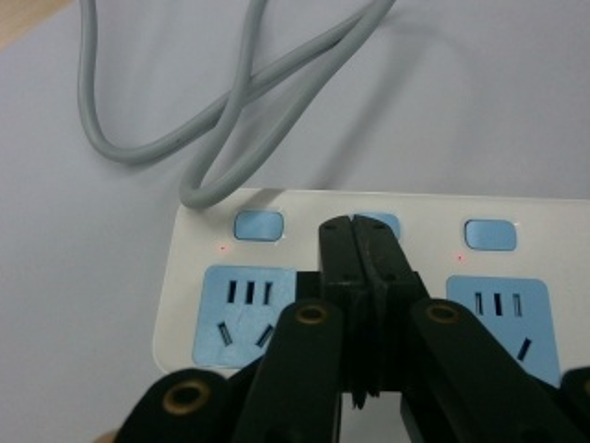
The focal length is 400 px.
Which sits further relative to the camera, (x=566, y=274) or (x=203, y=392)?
(x=566, y=274)

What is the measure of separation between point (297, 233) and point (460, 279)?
6.0 cm

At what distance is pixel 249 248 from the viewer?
0.148 metres

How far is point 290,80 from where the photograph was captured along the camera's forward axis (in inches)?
8.43

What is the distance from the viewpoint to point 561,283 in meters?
0.132

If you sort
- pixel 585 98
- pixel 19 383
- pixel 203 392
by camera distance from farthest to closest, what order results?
pixel 585 98, pixel 19 383, pixel 203 392

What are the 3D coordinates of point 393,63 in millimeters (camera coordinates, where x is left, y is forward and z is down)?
(-53, 211, -84)

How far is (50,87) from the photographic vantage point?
222mm

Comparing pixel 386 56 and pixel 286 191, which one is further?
pixel 386 56

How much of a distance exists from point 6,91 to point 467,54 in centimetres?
24.8

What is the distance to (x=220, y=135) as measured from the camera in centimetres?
17.7

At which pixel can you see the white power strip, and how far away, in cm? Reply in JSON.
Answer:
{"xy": [574, 226], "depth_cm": 13.9}

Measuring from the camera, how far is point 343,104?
0.205m

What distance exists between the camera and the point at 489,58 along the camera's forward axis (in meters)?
0.206

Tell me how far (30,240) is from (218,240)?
0.332 feet

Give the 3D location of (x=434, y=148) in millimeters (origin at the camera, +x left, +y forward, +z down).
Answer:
(-68, 190, -35)

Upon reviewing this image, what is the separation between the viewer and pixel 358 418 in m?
0.148

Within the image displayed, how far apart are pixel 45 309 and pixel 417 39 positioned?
0.225 m
